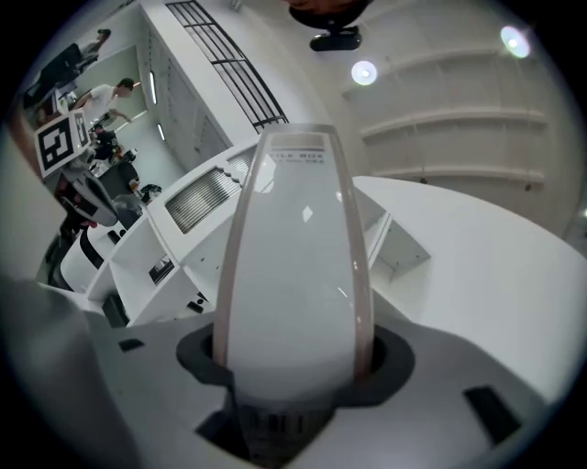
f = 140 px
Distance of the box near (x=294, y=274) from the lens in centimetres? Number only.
6.9
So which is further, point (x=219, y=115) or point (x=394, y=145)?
point (x=394, y=145)
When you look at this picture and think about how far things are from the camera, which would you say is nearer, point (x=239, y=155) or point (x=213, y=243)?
point (x=213, y=243)
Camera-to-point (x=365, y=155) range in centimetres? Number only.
407.3
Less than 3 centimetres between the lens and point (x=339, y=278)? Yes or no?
No.
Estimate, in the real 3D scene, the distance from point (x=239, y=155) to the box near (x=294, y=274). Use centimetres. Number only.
60.3
